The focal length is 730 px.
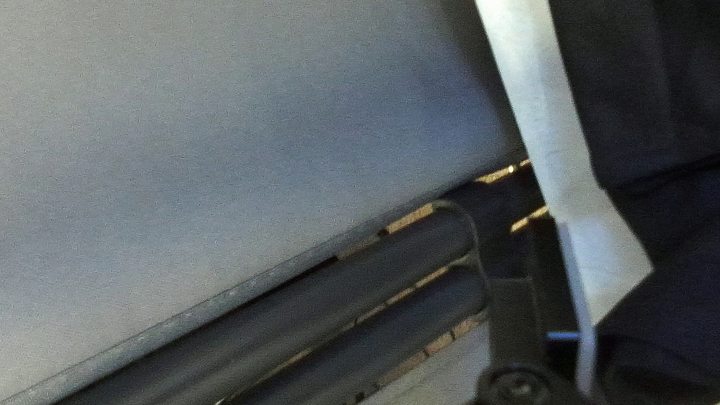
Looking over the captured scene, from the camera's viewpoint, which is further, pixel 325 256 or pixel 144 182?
pixel 325 256

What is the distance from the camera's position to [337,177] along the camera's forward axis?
23.4 cm

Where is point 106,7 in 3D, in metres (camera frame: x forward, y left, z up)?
(0.212, 0.067, 0.052)

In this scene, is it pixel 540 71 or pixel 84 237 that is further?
pixel 540 71

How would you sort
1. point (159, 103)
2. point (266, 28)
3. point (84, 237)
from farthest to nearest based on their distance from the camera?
point (266, 28) → point (159, 103) → point (84, 237)

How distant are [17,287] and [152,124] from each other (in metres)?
0.054

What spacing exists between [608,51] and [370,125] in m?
0.080

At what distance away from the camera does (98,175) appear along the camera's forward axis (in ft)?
0.650

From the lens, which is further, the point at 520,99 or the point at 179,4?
the point at 520,99

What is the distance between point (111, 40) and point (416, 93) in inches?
3.88

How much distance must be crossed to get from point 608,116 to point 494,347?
0.125m

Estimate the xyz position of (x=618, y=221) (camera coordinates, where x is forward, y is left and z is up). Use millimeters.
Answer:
(234, -86, -6)

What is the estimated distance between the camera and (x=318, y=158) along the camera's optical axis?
23.2 centimetres

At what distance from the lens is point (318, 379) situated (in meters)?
0.220

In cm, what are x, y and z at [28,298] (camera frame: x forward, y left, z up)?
(18.2, 7.6, -2.3)

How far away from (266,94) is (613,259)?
126 mm

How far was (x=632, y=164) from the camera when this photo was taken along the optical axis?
212mm

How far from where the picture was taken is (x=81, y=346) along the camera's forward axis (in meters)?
0.184

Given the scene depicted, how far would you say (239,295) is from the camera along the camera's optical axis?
8.23 inches

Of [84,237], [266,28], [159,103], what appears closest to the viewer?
[84,237]

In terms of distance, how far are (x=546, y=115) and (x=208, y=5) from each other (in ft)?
0.364

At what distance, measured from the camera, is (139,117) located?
208 mm

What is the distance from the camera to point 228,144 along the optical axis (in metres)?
0.218
